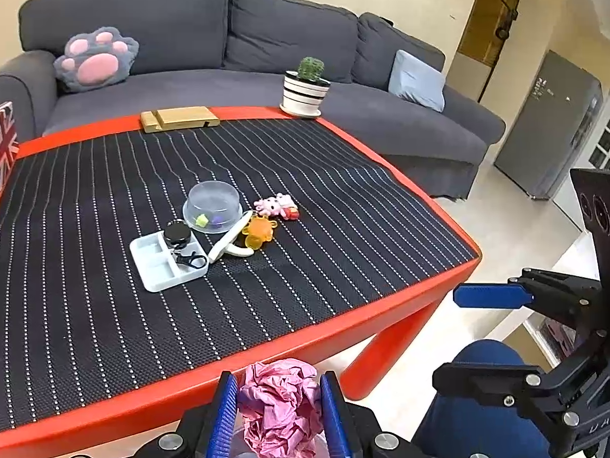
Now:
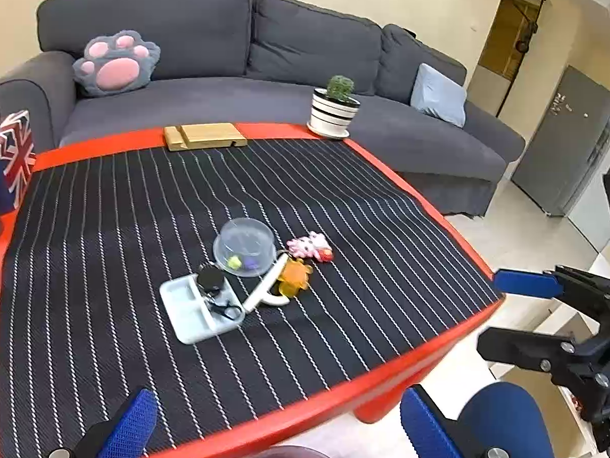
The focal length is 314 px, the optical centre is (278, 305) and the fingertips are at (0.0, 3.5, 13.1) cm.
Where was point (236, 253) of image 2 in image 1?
[203, 211]
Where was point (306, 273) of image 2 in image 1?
[271, 227]
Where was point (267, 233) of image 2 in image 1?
[233, 193]
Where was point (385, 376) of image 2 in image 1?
[354, 322]
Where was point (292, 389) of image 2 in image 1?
[256, 331]
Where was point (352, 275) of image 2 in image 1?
[319, 232]
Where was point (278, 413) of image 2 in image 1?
[241, 353]
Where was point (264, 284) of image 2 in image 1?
[229, 235]
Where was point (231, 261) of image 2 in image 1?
[199, 219]
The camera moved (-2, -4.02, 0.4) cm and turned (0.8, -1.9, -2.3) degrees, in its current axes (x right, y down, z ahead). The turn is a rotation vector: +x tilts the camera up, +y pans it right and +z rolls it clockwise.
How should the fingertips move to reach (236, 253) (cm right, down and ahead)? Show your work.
In image 1: (203, 211)
Lens distortion: too large to triangulate
Depth ≈ 27.9 cm
Right of the camera = (x - centre x) · depth / focal length = (236 - 278) · 27.9 / 314 = -3.7 cm
Down from the camera = (y - centre y) · depth / focal length = (253 - 305) · 27.9 / 314 = -4.6 cm
Offset = (right, down, depth) - fingertips = (-3.7, -4.6, 27.9) - (0.0, 3.5, 13.1) = (-3.7, -8.1, 14.8) cm
Would closing now pinch that exact spot? no
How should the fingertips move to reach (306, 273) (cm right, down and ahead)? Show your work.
In image 1: (271, 227)
Lens distortion: small
Corrected for the turn = (271, 227) rotated by (-0.8, 1.9, 2.3) degrees = (284, 232)
Shift in y = 232 - 273 = -41 px
Pixels from centre = 232 - 305 = -73 px
Depth = (focal length · move down - pixels from centre · move ahead) / shift = (314 · (-4.02) - (-73) · 0.4) / (-41) = (-1262.28 - (-29.2)) / (-41) = -1233.08 / (-41) = 30.1 cm
Right of the camera = (x - centre x) · depth / focal length = (306 - 278) · 30.1 / 314 = 2.7 cm
Down from the camera = (y - centre y) · depth / focal length = (273 - 305) · 30.1 / 314 = -3.1 cm
Offset = (right, down, depth) - fingertips = (2.7, -3.1, 30.1) - (0.0, 3.5, 13.1) = (2.7, -6.6, 17.0) cm
Would closing now pinch that exact spot? no
